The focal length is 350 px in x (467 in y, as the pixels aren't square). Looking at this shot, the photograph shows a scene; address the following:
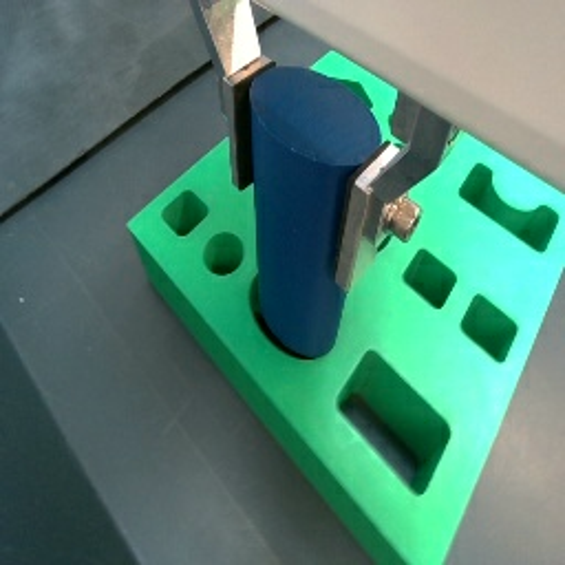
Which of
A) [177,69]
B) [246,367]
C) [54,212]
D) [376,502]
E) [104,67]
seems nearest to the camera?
[376,502]

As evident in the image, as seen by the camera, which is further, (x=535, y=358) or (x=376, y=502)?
(x=535, y=358)

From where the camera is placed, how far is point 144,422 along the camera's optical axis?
22.5 cm

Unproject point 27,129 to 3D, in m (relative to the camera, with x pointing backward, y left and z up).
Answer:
(-0.303, 0.220, 0.104)

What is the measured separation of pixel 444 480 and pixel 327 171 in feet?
0.42

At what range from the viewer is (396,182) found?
10.9 cm

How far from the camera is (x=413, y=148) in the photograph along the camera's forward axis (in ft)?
0.34

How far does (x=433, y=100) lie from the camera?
0.227 feet

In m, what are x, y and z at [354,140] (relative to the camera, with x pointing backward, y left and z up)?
(-0.124, -0.028, 0.039)

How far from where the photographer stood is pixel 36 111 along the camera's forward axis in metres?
0.31

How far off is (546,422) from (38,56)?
45.4 cm

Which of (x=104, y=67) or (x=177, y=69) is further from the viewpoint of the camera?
(x=177, y=69)

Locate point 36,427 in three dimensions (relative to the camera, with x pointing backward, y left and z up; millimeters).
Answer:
(-216, 151, -67)

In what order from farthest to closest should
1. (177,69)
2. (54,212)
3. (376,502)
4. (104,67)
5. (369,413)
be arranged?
(177,69) → (104,67) → (54,212) → (369,413) → (376,502)

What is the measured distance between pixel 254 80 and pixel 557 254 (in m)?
0.22

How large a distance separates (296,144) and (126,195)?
0.794 feet

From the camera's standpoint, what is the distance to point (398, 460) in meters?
0.21

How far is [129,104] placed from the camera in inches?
13.78

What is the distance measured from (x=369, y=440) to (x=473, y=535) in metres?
0.07

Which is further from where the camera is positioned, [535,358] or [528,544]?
[535,358]

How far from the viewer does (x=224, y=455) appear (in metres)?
0.22

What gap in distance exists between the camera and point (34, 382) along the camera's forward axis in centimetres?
23.6

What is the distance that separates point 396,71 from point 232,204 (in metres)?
0.18
